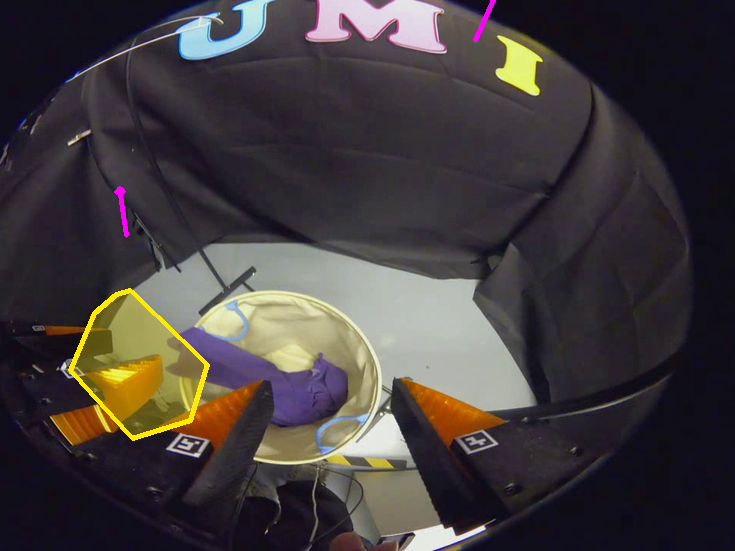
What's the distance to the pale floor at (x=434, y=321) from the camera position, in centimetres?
87.5 centimeters
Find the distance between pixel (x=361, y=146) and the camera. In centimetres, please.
61.8 centimeters
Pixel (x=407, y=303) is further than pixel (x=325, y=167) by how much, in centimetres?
22.8 centimeters
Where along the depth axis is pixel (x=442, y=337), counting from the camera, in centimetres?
84.5 centimeters
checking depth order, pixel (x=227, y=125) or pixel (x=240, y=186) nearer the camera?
pixel (x=227, y=125)
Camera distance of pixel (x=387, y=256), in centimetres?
96.9 centimeters
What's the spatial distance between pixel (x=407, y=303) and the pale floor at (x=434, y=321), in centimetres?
12.8 centimeters
